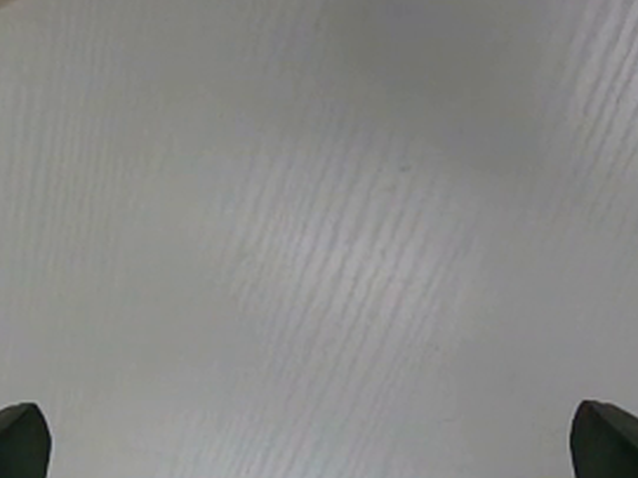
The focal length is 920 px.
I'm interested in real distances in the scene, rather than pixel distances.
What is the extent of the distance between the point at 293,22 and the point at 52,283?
0.427ft

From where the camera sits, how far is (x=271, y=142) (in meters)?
0.303

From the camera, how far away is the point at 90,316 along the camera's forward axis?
0.337 metres

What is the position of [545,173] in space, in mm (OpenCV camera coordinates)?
(71, -20, 292)

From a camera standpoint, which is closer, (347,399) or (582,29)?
(582,29)

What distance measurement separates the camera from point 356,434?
13.30 inches

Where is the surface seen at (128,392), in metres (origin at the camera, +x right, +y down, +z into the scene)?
(-0.073, 0.059, 0.346)

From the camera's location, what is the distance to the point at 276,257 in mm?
317

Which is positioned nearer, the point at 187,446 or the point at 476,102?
the point at 476,102

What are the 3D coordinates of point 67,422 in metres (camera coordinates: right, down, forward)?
(-0.099, 0.073, 0.356)

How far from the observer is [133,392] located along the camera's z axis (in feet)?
1.135

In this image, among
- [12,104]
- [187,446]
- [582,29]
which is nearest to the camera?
[582,29]

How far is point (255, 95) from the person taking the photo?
0.977 ft

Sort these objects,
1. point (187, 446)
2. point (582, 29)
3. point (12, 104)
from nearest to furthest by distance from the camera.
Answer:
point (582, 29) → point (12, 104) → point (187, 446)

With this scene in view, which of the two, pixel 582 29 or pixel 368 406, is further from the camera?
pixel 368 406

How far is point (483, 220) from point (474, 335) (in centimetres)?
4.2

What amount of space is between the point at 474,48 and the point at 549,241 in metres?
0.067

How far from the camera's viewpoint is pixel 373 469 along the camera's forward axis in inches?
13.47

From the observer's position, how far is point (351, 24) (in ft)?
0.937

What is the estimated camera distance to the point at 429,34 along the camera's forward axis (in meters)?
0.283

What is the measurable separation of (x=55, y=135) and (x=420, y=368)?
14.9cm

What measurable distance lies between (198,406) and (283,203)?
3.49 inches

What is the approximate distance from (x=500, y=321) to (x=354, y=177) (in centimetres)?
7.0
